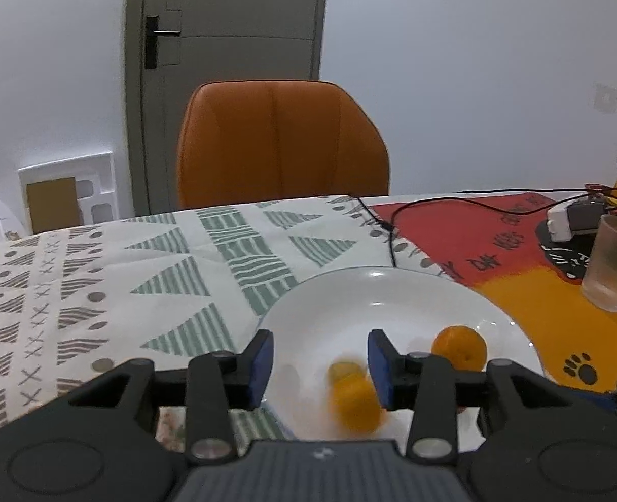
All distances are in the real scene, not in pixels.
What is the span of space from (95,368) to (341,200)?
41.6cm

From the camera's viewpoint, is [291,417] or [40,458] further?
[291,417]

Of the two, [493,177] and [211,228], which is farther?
[493,177]

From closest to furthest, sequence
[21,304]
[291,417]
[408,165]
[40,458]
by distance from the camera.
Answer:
[40,458], [291,417], [21,304], [408,165]

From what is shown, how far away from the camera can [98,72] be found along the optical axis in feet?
4.130

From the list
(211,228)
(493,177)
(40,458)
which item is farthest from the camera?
(493,177)

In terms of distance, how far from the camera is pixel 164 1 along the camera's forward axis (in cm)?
122.7

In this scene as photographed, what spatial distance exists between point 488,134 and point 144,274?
89.1 centimetres

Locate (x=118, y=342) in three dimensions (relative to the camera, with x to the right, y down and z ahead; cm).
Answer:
(-15.5, 7.4, 27.3)

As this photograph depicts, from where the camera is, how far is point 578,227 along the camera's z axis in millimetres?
482

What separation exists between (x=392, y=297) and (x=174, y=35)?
1.512 m

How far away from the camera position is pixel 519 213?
59.6 centimetres

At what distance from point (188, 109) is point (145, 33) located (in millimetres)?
982

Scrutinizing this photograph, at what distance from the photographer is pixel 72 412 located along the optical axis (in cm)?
6.2

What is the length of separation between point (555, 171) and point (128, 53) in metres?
1.564

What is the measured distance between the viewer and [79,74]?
1226 millimetres

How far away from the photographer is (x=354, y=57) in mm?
1384

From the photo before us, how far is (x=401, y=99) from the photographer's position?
117.8 centimetres

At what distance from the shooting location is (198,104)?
66.5 cm

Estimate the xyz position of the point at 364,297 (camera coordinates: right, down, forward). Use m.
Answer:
(0.048, 0.039, 0.318)

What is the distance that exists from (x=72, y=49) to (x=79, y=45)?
1.37 inches

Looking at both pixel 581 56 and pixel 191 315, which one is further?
pixel 581 56

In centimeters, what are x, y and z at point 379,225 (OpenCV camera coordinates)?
(8.9, -3.2, 46.5)
